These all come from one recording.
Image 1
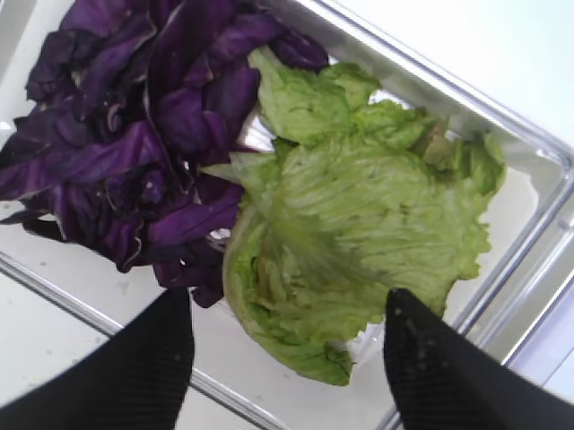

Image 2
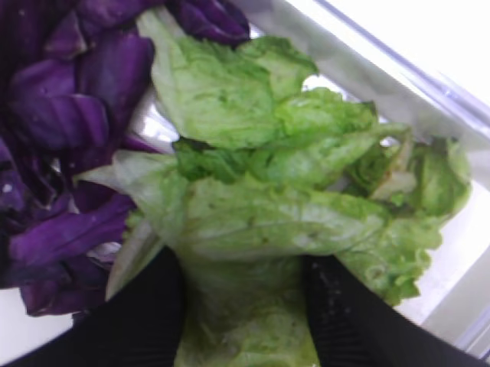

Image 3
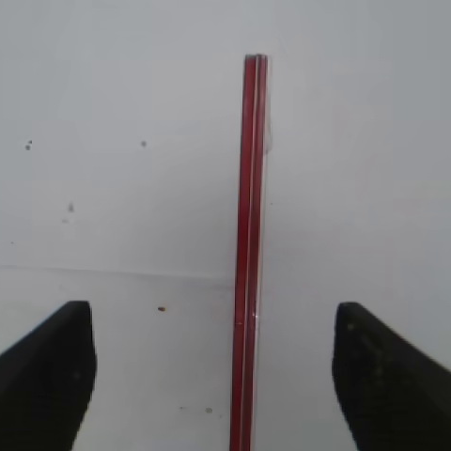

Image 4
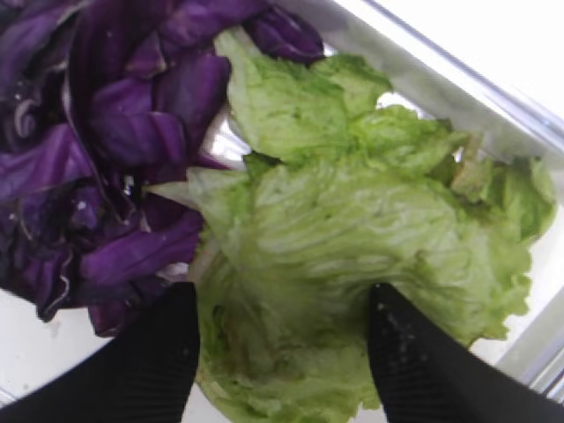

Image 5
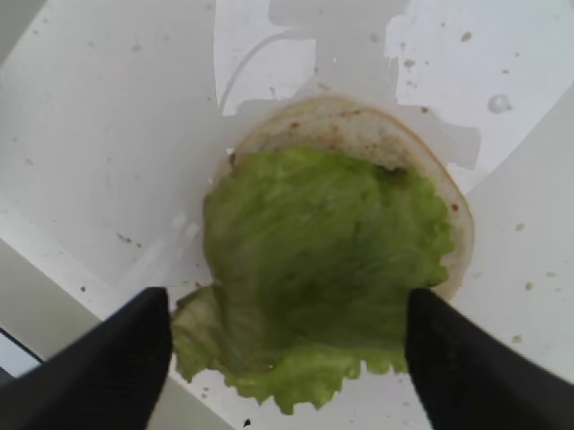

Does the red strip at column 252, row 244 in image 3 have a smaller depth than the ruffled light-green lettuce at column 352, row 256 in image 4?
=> No
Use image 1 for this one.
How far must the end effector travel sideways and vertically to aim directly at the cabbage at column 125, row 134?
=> Left: 64 mm, then up: 35 mm
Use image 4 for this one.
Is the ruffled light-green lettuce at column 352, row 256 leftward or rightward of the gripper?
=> Right
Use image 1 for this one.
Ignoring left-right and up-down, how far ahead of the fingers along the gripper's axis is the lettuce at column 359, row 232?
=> ~40 mm
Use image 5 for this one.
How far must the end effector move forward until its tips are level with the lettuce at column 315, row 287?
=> ~7 mm
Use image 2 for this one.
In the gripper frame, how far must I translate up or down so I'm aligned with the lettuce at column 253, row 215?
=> Up: 32 mm
